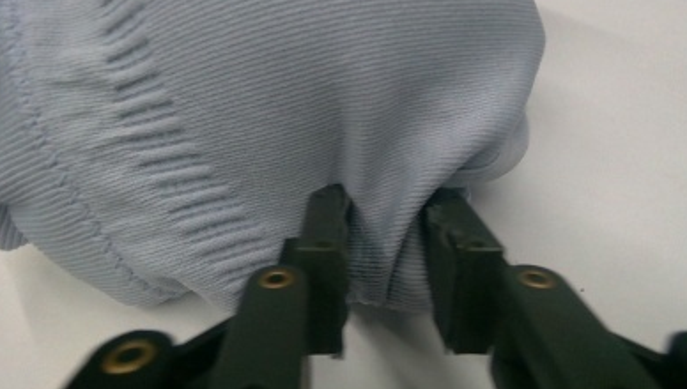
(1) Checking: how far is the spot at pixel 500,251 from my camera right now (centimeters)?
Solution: 7.0 centimeters
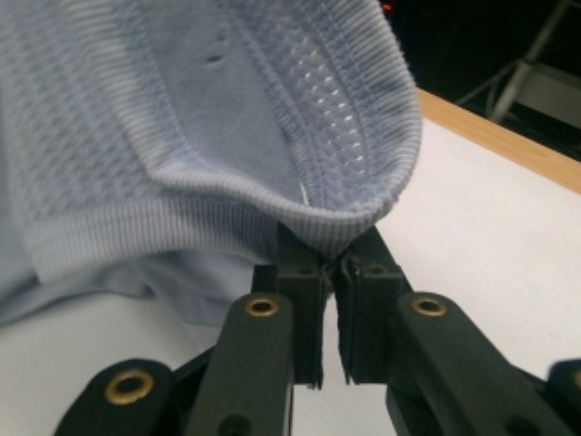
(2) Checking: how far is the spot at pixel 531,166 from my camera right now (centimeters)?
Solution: 34.7 centimeters
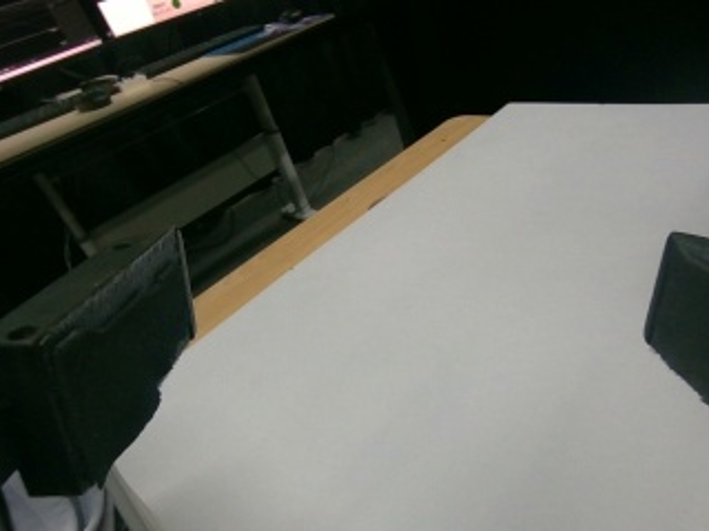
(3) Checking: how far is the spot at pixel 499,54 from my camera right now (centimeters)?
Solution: 119.6 centimeters
